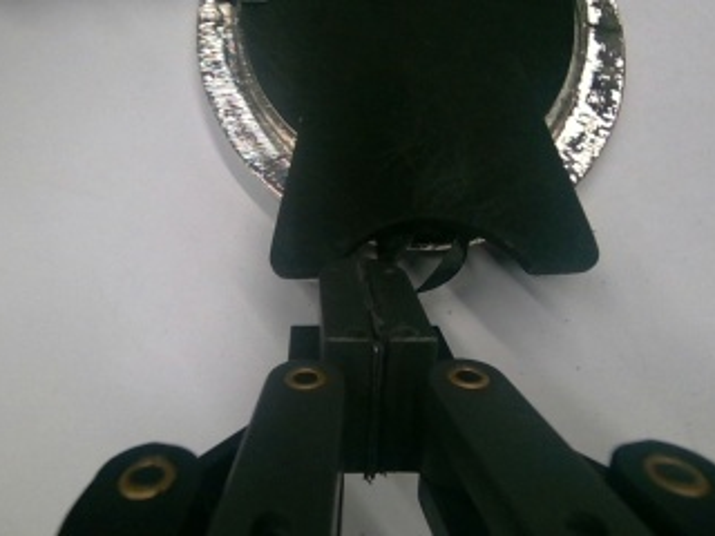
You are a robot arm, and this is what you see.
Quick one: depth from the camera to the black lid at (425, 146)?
119 mm
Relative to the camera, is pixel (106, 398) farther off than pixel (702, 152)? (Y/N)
N
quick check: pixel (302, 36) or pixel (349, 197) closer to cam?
pixel (349, 197)
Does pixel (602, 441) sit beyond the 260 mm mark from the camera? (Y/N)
N
